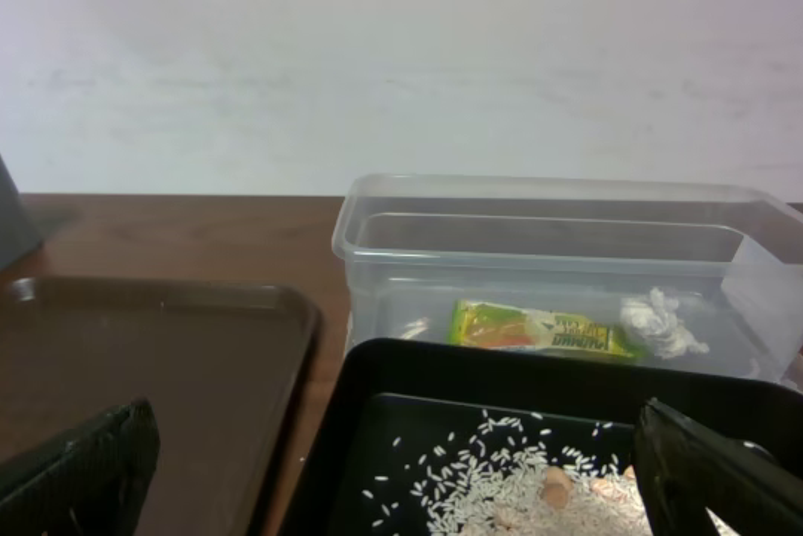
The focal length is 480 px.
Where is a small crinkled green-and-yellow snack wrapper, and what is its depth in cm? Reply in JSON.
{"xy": [492, 326], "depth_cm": 32.2}
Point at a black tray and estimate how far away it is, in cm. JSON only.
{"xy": [417, 387], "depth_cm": 32.2}
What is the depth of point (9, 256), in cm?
47.6
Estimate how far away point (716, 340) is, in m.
0.34
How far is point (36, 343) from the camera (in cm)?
37.2
